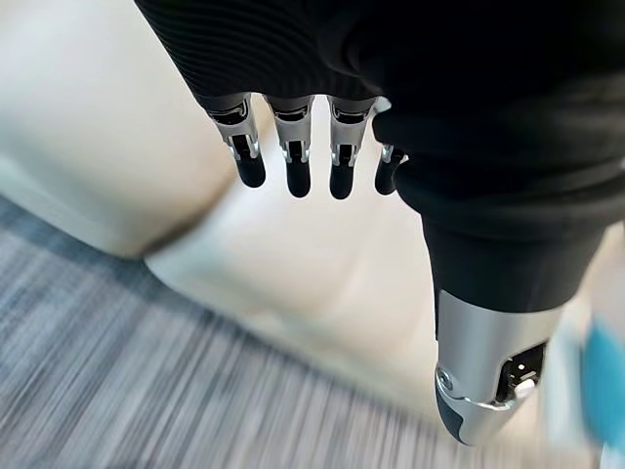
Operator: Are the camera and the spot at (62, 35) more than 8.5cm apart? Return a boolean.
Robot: true
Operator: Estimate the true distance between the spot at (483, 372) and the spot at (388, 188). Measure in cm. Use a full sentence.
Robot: Between the spot at (483, 372) and the spot at (388, 188), the distance is 9.2cm.
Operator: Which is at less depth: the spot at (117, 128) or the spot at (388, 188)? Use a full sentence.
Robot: Between the spot at (117, 128) and the spot at (388, 188), the one closer to the camera is the spot at (388, 188).
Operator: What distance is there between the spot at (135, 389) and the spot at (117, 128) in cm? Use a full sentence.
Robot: The spot at (135, 389) and the spot at (117, 128) sit about 47.1cm from each other.
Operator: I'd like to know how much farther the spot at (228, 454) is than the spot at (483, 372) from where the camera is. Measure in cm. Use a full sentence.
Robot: Along the optical axis, the spot at (228, 454) is offset behind the spot at (483, 372) by 53.5cm.
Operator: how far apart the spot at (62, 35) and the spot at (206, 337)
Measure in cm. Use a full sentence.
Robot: Taking depth into account, the spot at (62, 35) and the spot at (206, 337) are 52.3cm apart.
